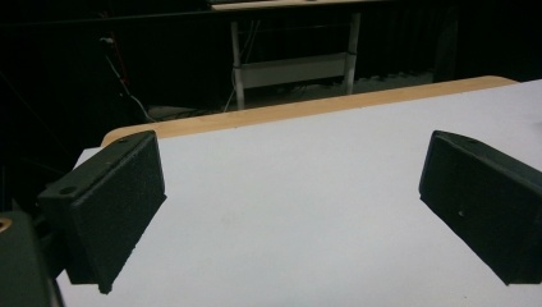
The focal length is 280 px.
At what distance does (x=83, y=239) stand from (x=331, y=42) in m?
2.389

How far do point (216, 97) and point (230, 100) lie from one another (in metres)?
0.156

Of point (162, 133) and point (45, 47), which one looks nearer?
point (162, 133)

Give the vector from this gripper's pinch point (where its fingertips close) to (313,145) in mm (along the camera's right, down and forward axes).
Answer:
(46, -13, 255)

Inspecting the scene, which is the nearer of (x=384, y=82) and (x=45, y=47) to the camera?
(x=45, y=47)

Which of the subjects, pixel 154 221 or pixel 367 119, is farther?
pixel 367 119

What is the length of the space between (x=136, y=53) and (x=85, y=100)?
2.097 ft

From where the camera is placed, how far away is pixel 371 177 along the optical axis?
0.305m

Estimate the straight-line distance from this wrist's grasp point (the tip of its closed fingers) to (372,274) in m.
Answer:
0.146

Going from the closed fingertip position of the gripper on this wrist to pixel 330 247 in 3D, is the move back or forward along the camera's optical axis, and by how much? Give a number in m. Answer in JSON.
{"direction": "forward", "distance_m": 0.117}

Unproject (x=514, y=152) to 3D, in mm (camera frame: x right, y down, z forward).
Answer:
(293, -1, 332)

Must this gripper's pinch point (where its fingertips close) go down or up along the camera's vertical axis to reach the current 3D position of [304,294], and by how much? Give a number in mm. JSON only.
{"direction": "down", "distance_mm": 98}

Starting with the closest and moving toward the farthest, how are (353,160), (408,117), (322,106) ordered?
(353,160) < (408,117) < (322,106)

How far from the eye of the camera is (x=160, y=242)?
240mm

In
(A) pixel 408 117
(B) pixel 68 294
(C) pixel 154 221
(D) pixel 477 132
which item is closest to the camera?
(B) pixel 68 294

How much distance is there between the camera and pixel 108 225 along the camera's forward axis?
0.231ft

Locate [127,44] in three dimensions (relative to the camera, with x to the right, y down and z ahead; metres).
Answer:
(-0.946, -0.720, 1.811)

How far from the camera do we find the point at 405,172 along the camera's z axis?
0.311m

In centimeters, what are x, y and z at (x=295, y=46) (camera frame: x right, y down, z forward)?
(19.3, -83.4, 215.9)

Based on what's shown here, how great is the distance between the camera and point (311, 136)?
1.269 ft

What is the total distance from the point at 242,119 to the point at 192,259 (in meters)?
0.283

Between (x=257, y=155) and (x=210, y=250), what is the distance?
0.148 meters

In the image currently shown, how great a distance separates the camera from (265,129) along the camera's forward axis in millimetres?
412

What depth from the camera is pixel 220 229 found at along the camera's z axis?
0.820ft

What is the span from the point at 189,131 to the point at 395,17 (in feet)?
8.669

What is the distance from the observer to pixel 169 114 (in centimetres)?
208.9

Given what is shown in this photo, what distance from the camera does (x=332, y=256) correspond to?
0.727ft
